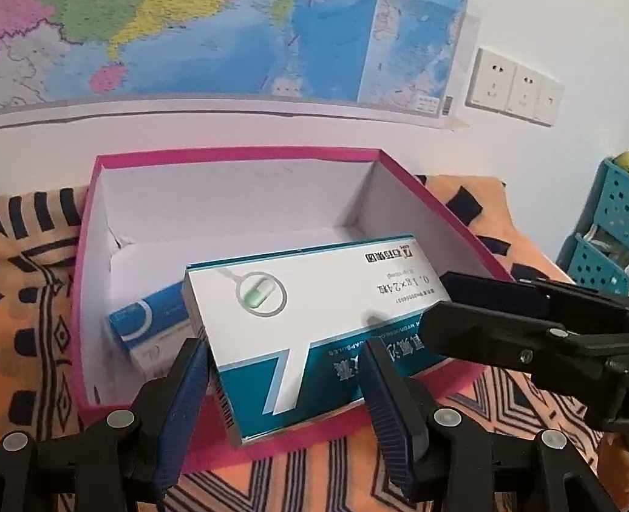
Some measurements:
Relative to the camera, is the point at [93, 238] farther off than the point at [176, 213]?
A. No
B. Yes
A. No
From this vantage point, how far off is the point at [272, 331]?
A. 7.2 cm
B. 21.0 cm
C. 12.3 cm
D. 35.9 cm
C. 12.3 cm
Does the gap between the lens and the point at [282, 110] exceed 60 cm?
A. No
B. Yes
A. No
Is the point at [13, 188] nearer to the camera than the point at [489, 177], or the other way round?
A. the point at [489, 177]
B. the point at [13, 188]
B. the point at [13, 188]
